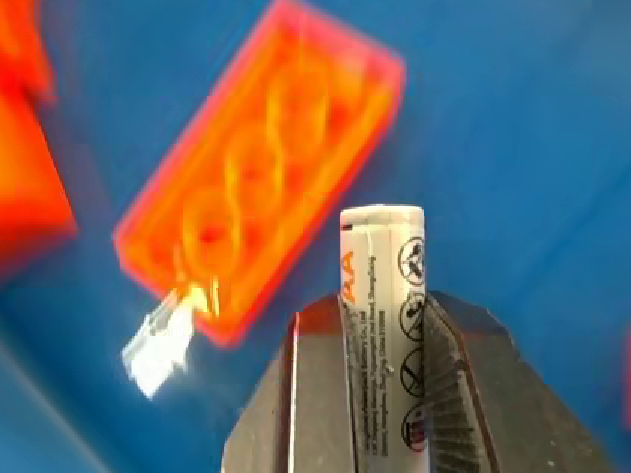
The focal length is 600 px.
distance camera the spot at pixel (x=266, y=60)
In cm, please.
13.6 cm, roughly.
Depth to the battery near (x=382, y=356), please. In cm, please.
9.2 cm, roughly.
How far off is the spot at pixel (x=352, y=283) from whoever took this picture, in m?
The spot at pixel (x=352, y=283) sits about 0.095 m away.
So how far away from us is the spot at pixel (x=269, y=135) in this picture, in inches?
Estimated at 5.2 in.
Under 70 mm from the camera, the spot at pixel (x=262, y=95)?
no
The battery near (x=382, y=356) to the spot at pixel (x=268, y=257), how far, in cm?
approx 4.2 cm
